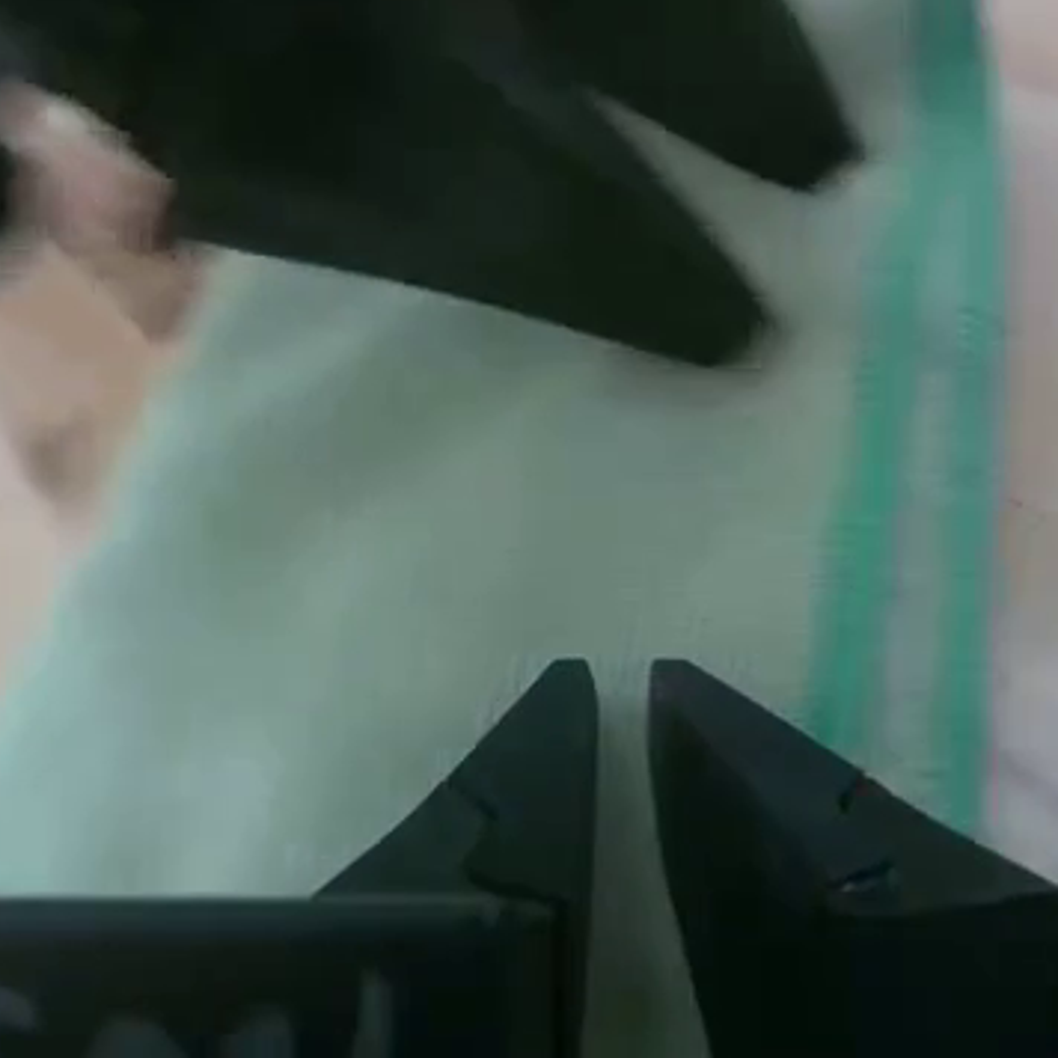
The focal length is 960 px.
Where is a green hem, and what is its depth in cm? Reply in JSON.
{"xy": [896, 494], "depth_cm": 13.1}
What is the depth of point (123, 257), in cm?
27.0
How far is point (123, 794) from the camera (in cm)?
16.8
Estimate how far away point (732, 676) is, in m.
0.127
